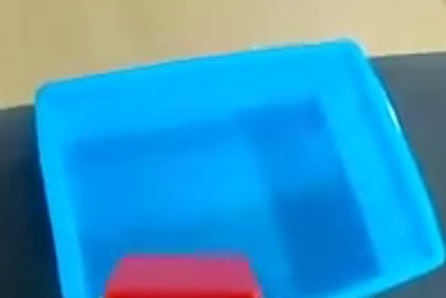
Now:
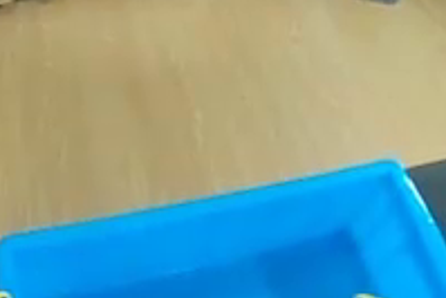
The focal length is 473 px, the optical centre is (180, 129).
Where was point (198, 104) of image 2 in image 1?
[189, 1]
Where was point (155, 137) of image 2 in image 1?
[147, 32]
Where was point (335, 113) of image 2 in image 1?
[320, 17]
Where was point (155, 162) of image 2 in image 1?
[147, 55]
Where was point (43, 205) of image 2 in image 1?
hidden
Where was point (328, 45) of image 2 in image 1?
out of view
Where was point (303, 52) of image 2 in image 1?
out of view
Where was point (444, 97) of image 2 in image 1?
[428, 13]
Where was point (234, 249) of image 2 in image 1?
[222, 107]
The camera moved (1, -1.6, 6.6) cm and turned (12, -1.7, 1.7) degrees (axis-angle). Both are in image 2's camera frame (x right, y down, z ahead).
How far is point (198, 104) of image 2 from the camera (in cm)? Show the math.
Same point in image 1: (189, 1)
Lens distortion: small
With the camera's turn undone = (189, 1) rotated by (-12, 1.7, -1.7) degrees = (200, 103)
Disparity in x = 200 - 198 = 2 px, too small to triangulate
Estimated depth ≈ 134.3 cm
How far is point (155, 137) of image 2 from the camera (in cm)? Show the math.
Same point in image 1: (147, 32)
Lens distortion: small
With the camera's turn undone = (147, 32) rotated by (-12, 1.7, -1.7) degrees = (160, 133)
Disparity in x = 160 - 155 = 5 px, too small to triangulate
Estimated depth ≈ 126.0 cm
